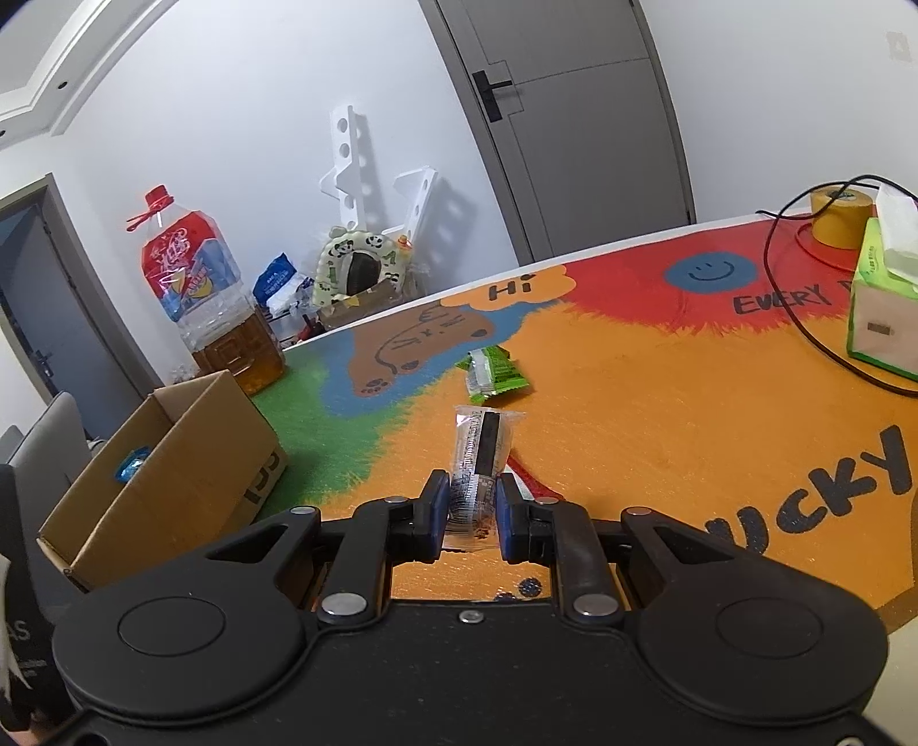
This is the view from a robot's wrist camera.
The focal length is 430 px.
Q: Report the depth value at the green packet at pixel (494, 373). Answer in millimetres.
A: 309 mm
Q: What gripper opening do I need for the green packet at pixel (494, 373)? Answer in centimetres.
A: 3.7 cm
